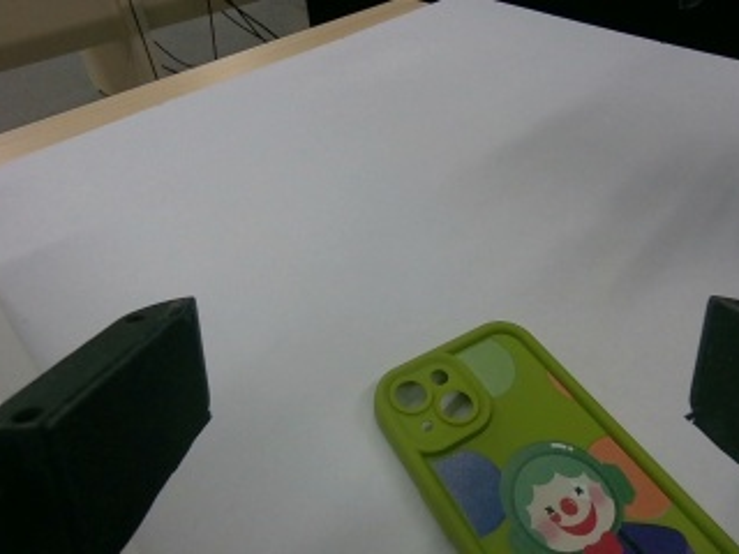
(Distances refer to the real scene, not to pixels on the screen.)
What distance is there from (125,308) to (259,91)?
0.249 metres

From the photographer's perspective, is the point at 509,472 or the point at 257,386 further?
the point at 257,386

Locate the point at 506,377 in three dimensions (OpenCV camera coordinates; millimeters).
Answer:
(56, 41, 201)

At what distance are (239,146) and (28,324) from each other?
177 millimetres

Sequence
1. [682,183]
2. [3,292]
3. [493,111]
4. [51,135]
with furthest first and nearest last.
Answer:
[51,135]
[493,111]
[682,183]
[3,292]

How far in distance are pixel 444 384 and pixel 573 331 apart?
7.2 cm

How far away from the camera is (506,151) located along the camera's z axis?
0.346 m

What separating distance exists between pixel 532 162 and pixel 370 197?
0.116m

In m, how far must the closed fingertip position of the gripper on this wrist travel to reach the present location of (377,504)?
0.098

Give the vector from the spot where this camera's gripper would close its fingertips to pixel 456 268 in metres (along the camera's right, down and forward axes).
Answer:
(0.028, -0.012, 0.150)

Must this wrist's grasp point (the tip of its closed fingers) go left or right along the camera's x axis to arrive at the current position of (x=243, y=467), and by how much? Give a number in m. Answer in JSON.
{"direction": "left", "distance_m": 0.065}

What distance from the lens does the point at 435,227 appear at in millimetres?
289

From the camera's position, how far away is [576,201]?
302 mm

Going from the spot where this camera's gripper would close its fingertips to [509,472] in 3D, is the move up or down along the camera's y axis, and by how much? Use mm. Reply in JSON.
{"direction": "down", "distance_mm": 61}

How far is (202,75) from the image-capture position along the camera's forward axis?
0.504m

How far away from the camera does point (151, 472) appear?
7.2 centimetres

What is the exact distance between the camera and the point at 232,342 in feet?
0.764

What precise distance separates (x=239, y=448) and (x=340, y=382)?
0.047m

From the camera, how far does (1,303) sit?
0.846ft

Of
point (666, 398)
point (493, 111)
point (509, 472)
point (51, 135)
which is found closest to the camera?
point (509, 472)

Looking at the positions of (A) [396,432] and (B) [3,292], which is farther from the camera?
(B) [3,292]

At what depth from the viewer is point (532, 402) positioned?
19.2cm

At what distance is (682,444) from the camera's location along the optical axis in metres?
0.185

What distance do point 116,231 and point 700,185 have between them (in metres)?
0.360

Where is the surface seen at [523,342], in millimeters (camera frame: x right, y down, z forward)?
(66, 28, 212)

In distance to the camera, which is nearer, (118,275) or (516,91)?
(118,275)

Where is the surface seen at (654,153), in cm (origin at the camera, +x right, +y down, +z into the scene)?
(20.1, -8.7, 33.8)
